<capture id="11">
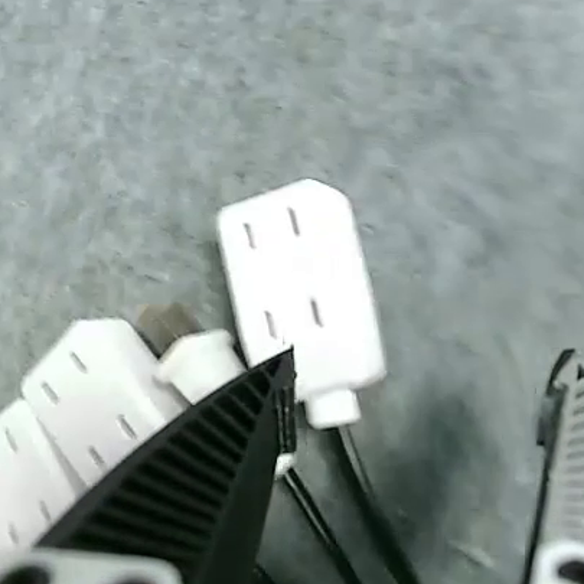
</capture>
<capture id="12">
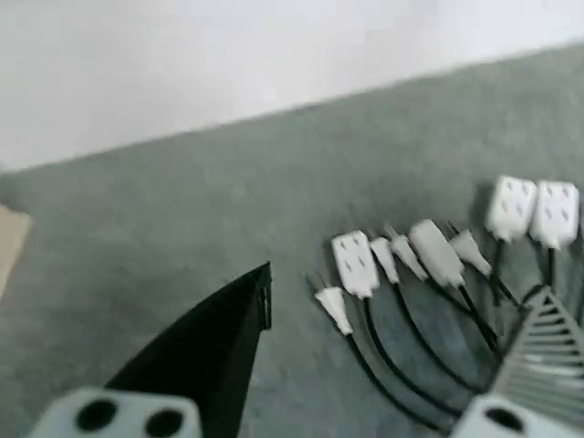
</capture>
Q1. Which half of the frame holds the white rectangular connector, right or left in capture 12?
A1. Right

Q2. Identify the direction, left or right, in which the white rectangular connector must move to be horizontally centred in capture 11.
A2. Right

